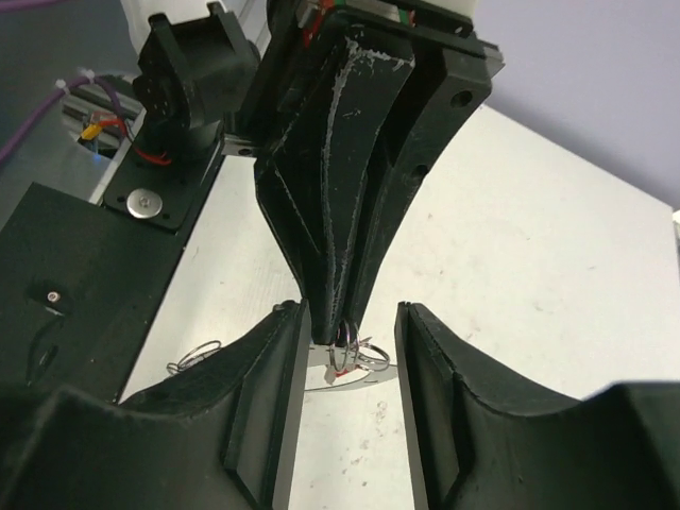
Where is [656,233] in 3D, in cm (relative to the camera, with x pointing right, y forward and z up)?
(51.7, 72.4, 3.5)

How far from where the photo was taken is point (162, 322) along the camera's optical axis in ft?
1.322

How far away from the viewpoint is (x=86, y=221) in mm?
404

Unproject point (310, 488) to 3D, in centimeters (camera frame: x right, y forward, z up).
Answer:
(-2.5, 40.0, -20.2)

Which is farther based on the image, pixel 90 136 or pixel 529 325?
pixel 529 325

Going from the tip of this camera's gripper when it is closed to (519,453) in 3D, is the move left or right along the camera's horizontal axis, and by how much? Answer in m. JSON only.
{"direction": "right", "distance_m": 0.018}

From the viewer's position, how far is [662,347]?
63.7 cm

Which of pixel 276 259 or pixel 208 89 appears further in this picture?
pixel 276 259

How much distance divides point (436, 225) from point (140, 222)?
1.064 ft

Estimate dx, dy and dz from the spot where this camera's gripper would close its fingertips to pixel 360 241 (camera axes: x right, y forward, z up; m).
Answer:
(0.004, 0.028, 0.023)

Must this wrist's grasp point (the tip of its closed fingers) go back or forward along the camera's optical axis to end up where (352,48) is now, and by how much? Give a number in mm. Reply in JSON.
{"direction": "back", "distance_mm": 21}

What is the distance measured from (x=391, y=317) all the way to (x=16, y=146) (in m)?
0.378

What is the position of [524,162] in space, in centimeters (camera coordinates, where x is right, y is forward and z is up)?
(26.8, 65.8, 13.5)

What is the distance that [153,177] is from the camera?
1.431 ft

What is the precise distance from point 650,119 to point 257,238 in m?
0.591

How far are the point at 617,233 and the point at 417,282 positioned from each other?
0.386 m

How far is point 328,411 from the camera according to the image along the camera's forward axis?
429 mm

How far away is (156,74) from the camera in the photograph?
0.346m

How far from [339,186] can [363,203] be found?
0.053ft

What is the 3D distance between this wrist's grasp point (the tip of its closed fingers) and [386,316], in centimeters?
34.3

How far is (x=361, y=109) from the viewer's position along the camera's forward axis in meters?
0.144

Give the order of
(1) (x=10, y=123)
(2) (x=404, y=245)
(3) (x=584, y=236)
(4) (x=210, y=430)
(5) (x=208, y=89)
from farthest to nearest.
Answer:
(3) (x=584, y=236) → (2) (x=404, y=245) → (1) (x=10, y=123) → (5) (x=208, y=89) → (4) (x=210, y=430)

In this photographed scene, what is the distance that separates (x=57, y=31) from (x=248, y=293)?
31.6cm

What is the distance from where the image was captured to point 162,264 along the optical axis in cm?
41.7

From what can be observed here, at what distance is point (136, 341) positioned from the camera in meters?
0.389

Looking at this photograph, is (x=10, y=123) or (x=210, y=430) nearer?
(x=210, y=430)

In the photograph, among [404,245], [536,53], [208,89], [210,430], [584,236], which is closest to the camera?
[210,430]
